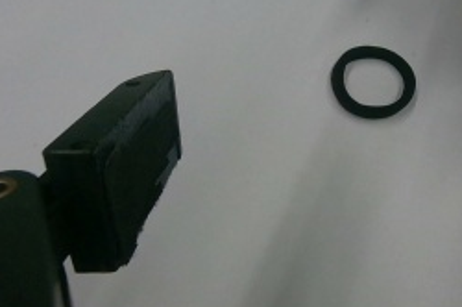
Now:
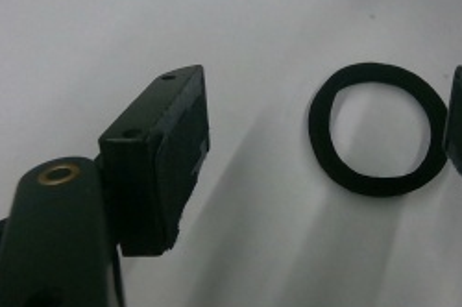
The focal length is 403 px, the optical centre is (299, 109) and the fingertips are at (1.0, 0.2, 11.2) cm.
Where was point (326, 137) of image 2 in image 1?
[344, 91]
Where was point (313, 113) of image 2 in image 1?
[334, 76]
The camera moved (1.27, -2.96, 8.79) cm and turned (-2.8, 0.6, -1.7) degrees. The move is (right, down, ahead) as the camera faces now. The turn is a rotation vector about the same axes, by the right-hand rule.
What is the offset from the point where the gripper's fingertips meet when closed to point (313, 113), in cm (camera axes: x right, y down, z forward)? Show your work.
Same point in image 1: (334, 76)
Lens distortion: small
Corrected for the turn = (334, 76) rotated by (2.8, -0.6, 1.7) degrees = (331, 57)
Parallax in y = 57 − 113 = -56 px
Pixels from centre = 57 − 109 = -52 px
Depth = (focal length × move down − pixels from centre × move ahead) / parallax = (403 × (-2.96) − (-52) × 8.79) / (-56) = (-1192.88 − (-457.08)) / (-56) = -735.8 / (-56) = 13.1 cm
Right of the camera = (x − centre x) × depth / focal length = (313 − 299) × 13.1 / 403 = 0.5 cm
Down from the camera = (y − centre y) × depth / focal length = (113 − 109) × 13.1 / 403 = 0.1 cm
From the fingertips = (right, down, depth) − fingertips = (0.5, 0.1, 13.1) − (1.0, 0.2, 11.2) = (-0.5, -0.1, 1.9) cm
Between the fingers? no
